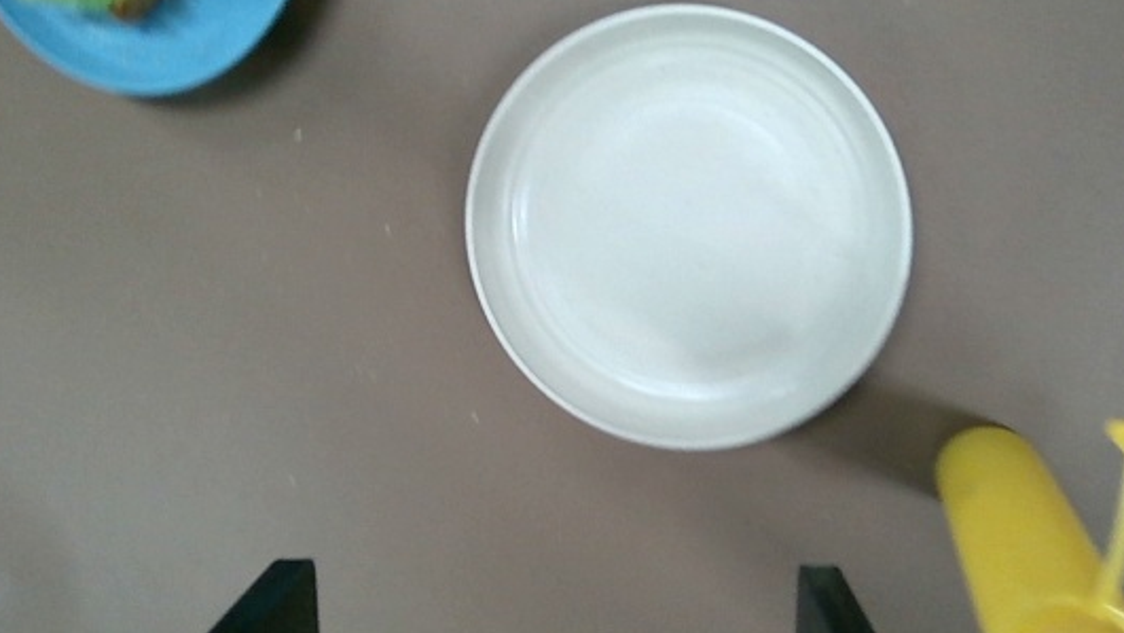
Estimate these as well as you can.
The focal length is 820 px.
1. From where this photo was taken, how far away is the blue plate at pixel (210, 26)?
Depth: 394 mm.
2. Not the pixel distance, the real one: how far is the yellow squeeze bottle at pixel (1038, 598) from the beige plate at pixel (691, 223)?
Somewhere around 203 mm.
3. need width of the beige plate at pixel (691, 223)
I'd say 198 mm.
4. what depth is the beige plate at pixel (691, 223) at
It's roughly 380 mm from the lens.
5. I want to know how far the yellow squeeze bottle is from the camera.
Looks like 259 mm.
